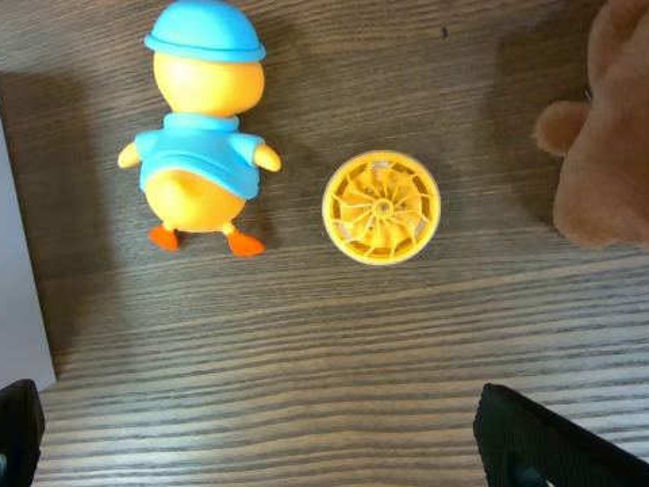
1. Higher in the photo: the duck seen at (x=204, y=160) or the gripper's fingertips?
In the photo, the duck seen at (x=204, y=160) appears higher than the gripper's fingertips.
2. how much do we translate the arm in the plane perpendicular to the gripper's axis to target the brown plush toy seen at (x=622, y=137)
Adjust 126mm to the right and 41mm up.
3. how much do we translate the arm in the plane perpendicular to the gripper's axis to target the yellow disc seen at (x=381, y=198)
Adjust 52mm to the right and 9mm up.
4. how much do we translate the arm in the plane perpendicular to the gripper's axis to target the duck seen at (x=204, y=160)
Adjust 26mm to the left and 24mm up.
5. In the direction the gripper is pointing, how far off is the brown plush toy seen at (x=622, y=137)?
83mm along the approach axis.
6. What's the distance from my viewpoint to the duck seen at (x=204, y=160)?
191mm, roughly.
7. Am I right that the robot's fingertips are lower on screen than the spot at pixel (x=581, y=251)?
Yes.
